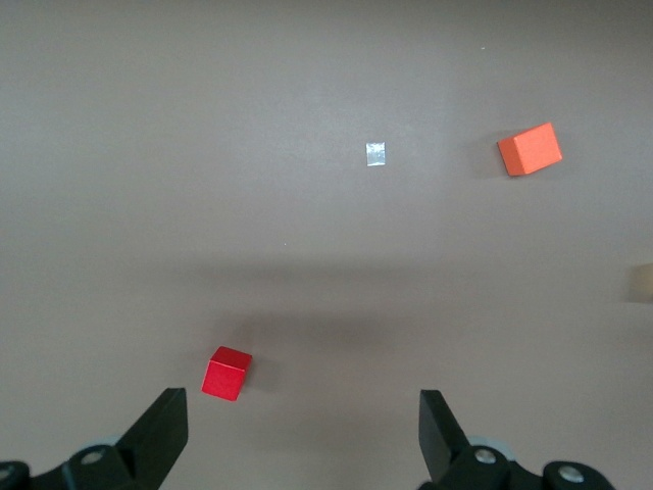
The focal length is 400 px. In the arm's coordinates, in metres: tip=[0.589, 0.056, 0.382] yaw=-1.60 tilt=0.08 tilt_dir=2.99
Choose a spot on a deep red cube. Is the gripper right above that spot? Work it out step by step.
Deep red cube: at (228, 368)
Spot straight below the gripper: (324, 249)
Gap right in the picture ≈ -0.128 m
Gap up in the picture ≈ -0.144 m
Picture right, in the arm's axes = (cos(yaw), sin(yaw)) = (cos(-1.60), sin(-1.60)) = (-0.029, -1.000)
Picture up, in the arm's axes = (-sin(yaw), cos(yaw)) = (1.000, -0.029)
Move = gap right · picture right + gap up · picture up = -0.128 · (-0.029, -1.000) + (-0.144) · (1.000, -0.029) = (-0.140, 0.132) m
Target = tip + move = (0.589, 0.056) + (-0.140, 0.132) = (0.449, 0.188) m
Length of the move = √((-0.140)² + 0.132²) = 0.192 m
Lined up (within 0.02 m)? 0.192 ≥ 0.02, so no
